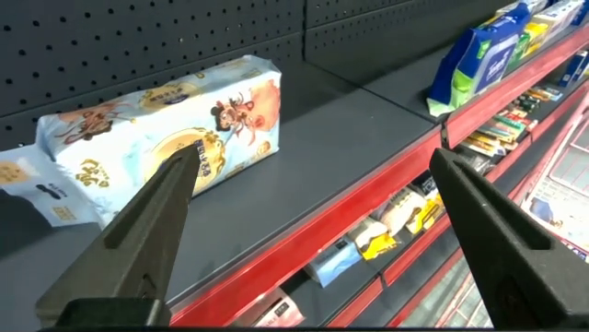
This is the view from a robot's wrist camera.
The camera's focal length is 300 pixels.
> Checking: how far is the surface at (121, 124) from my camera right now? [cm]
Approx. 24.4 cm
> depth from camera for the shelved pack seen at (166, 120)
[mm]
Approx. 258 mm
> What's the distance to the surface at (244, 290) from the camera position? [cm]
Approx. 28.1 cm
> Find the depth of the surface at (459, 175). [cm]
Approx. 11.0 cm
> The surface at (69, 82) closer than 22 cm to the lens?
Nope
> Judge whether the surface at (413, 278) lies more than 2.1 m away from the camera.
Nope
